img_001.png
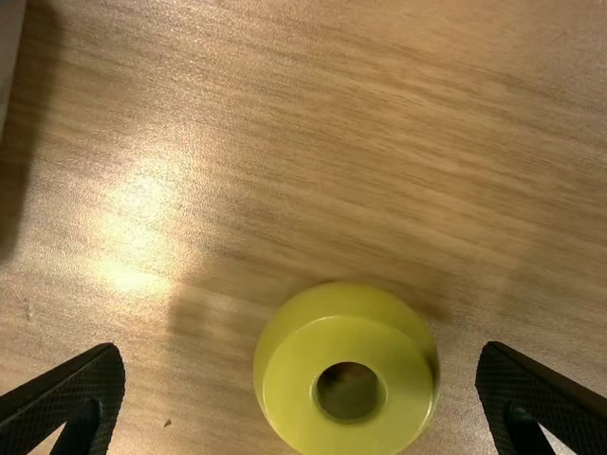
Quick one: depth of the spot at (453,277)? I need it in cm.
10.4 cm
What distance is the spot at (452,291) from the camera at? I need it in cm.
10.4 cm
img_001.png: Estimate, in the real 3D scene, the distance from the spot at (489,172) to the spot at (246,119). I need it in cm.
6.6 cm
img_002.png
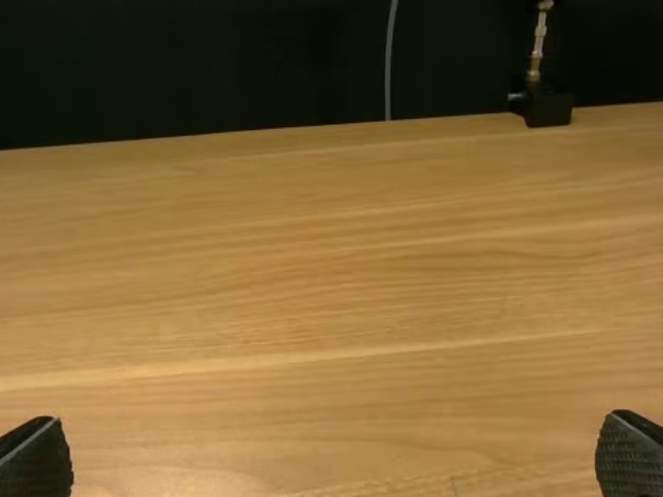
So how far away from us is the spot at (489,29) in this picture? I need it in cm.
65.5 cm
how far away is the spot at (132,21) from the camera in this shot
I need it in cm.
61.1 cm
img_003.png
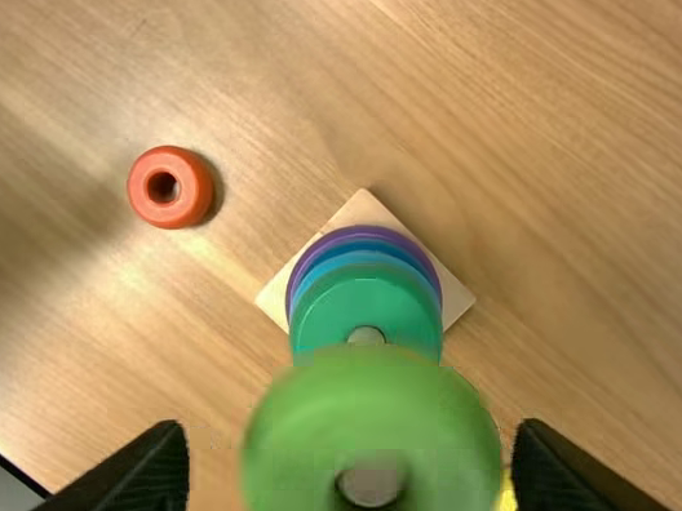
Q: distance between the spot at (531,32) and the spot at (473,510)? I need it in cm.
25.0 cm
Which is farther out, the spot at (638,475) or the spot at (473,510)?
the spot at (638,475)
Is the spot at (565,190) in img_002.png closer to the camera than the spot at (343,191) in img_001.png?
no
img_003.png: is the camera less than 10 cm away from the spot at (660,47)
no
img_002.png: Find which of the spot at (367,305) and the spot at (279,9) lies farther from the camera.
the spot at (279,9)
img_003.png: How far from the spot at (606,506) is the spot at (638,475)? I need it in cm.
28.7 cm
